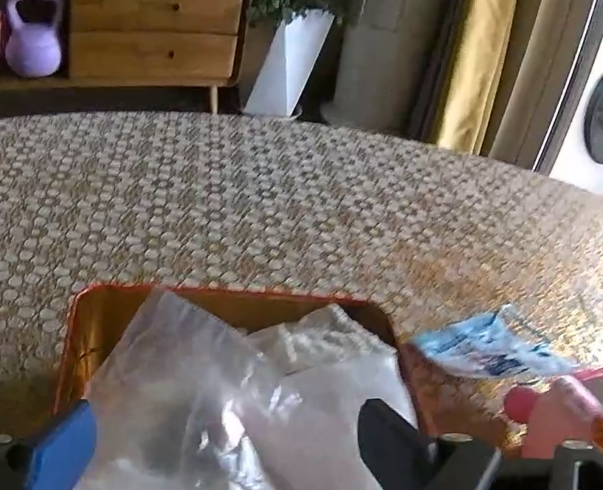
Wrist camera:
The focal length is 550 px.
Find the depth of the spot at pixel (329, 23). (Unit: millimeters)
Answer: 1717 mm.
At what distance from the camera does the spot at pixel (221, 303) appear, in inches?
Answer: 12.1 in.
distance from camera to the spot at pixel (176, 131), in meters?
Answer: 0.595 m.
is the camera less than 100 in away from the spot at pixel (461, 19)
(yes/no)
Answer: Yes.
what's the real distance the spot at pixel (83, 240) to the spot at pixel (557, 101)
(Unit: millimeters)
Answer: 1595 mm.
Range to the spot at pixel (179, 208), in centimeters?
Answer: 47.6 cm.
